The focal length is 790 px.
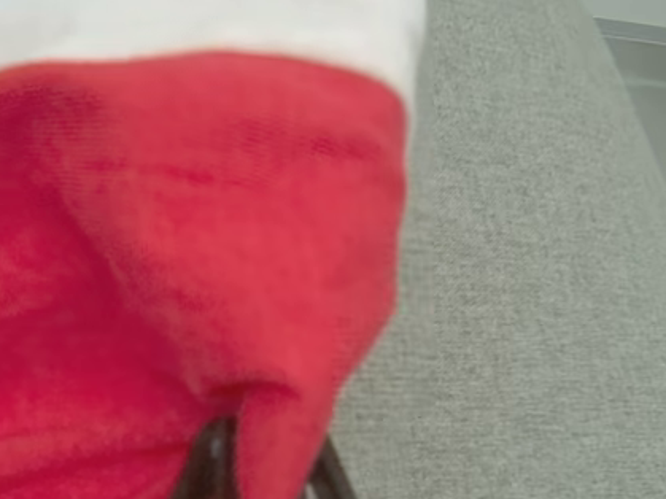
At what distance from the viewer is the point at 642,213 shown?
261mm

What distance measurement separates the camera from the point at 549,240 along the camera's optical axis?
0.24m

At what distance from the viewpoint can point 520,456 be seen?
196 millimetres

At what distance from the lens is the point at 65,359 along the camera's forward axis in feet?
0.43

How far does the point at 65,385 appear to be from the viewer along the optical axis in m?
0.13

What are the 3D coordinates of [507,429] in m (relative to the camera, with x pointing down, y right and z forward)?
(0.045, 0.044, 0.199)

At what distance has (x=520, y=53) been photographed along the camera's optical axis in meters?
0.28

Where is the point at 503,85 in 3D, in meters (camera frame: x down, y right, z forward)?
(-0.051, 0.052, 0.266)

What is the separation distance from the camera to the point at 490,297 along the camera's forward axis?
0.715ft

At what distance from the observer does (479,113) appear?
254 mm

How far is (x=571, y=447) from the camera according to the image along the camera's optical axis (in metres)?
0.20

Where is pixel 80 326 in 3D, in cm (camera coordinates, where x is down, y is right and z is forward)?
(1.3, -4.4, 13.1)
